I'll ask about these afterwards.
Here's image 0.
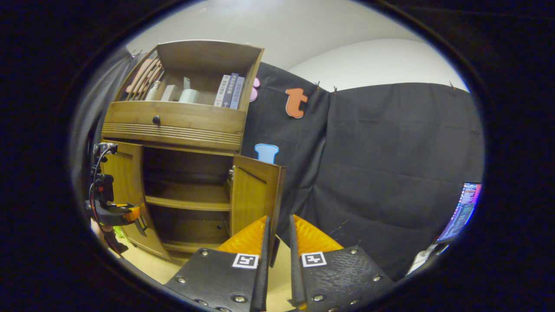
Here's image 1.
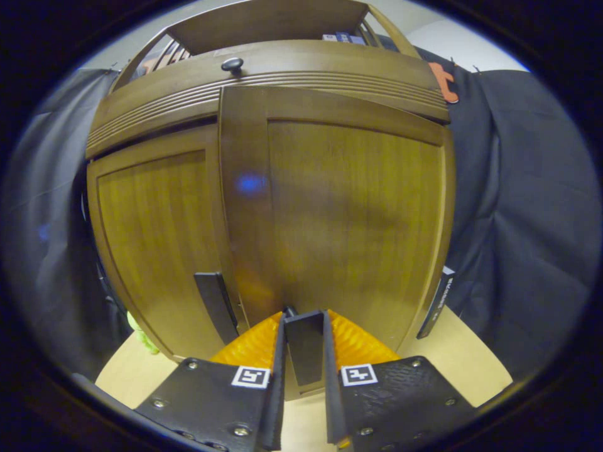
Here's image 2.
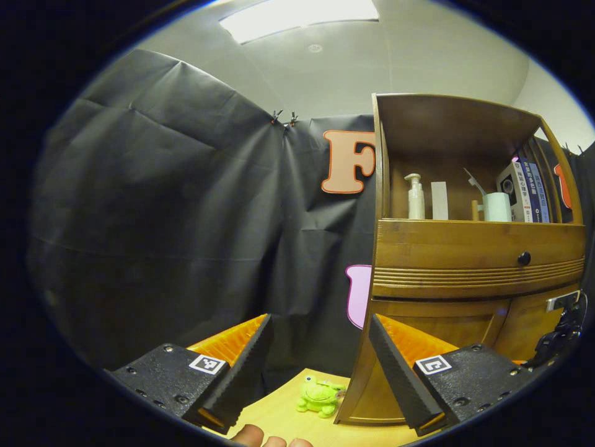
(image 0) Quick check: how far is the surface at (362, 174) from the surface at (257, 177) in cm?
Roughly 64.9 centimeters.
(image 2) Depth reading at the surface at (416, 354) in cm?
Roughly 7.0 centimeters from the viewpoint.
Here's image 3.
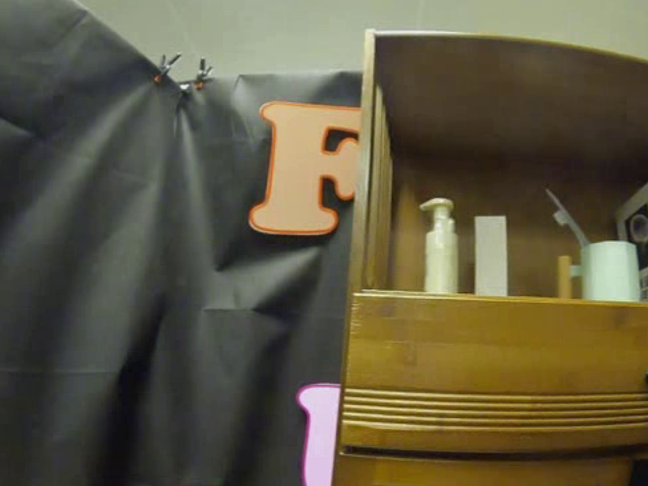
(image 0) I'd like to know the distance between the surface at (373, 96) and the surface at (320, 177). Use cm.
About 70.5 centimeters, straight-line.
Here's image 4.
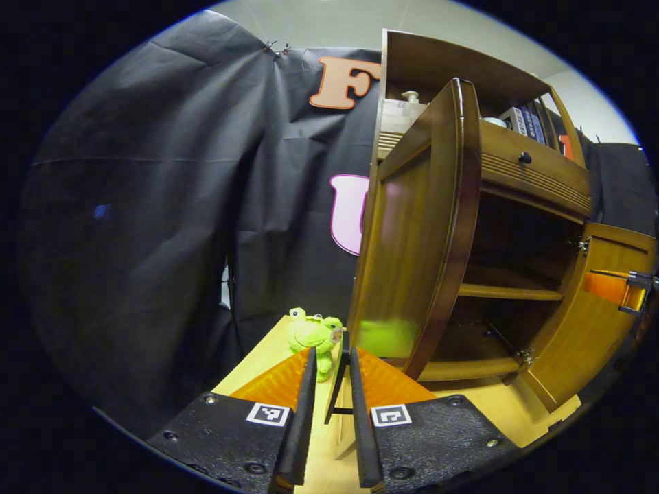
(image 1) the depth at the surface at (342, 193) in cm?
About 15.9 centimeters from the camera.
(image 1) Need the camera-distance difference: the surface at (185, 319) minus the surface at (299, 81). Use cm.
About 6.4 centimeters further away.
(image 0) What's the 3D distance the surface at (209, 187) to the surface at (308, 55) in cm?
About 257.2 centimeters, straight-line.
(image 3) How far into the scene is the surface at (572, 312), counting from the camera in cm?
I'd estimate 29.4 centimeters.
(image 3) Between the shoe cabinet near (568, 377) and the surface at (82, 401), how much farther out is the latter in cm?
My estimate is 18.4 centimeters.
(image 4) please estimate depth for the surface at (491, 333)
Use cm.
Looks like 56.5 centimeters.
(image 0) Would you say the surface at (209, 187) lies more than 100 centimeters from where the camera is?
Nope.
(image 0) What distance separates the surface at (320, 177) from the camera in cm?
The depth is 88.2 centimeters.
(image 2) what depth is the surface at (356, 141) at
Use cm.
It's about 77.6 centimeters away.
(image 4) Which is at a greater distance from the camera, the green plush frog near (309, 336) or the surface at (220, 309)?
Probably the surface at (220, 309).
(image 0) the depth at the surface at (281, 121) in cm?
The depth is 82.7 centimeters.
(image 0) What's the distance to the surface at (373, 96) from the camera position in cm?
Approximately 63.4 centimeters.
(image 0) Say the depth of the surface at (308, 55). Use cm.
171.4 centimeters or so.
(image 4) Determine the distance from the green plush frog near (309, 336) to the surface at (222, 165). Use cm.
About 51.1 centimeters.
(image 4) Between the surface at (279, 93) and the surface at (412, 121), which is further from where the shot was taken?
The surface at (279, 93) is further.
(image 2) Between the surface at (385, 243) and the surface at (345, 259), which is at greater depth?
The surface at (345, 259) is farther.
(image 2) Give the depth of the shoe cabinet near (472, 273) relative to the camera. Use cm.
Somewhere near 20.6 centimeters.
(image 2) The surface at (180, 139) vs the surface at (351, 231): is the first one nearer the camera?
Yep.
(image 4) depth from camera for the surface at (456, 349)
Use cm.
That's 51.6 centimeters.
